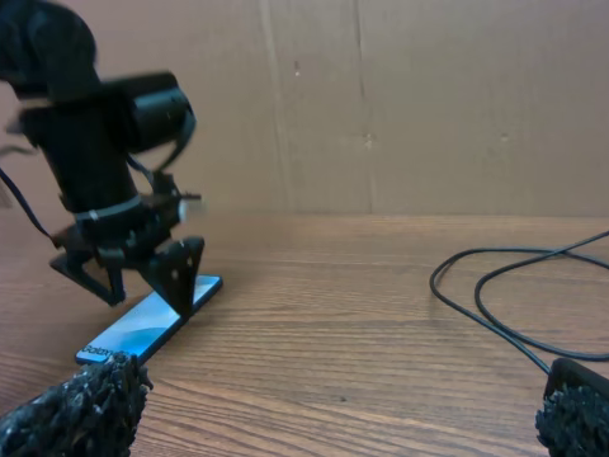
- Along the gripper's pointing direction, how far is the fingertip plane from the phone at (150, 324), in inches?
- about 10.8 in
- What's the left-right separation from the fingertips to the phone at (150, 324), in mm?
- left: 209 mm
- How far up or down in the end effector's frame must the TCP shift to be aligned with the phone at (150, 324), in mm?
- down: 200 mm
